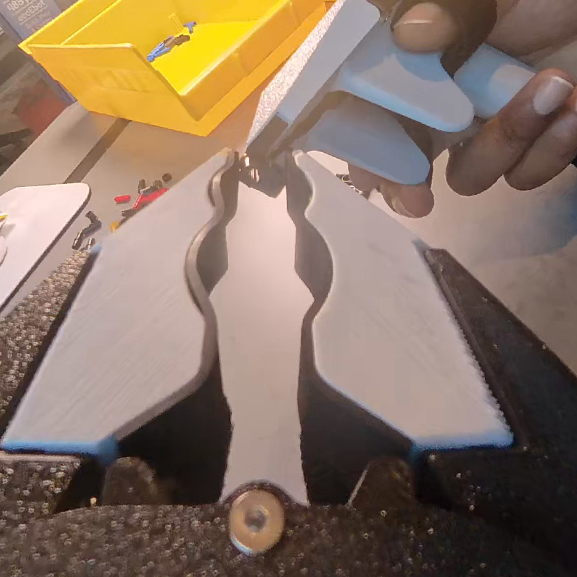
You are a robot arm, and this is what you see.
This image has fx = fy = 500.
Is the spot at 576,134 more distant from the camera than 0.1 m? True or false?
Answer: True
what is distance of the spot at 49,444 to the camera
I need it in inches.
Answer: Roughly 2.6 in from the viewpoint.
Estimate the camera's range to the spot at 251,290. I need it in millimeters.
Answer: Maybe 289 mm.
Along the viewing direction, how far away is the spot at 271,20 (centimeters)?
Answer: Roughly 39.6 cm from the viewpoint.
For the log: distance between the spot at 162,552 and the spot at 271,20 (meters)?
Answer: Looks like 0.428 m.
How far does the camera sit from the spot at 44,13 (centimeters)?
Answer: Somewhere near 55.3 cm.
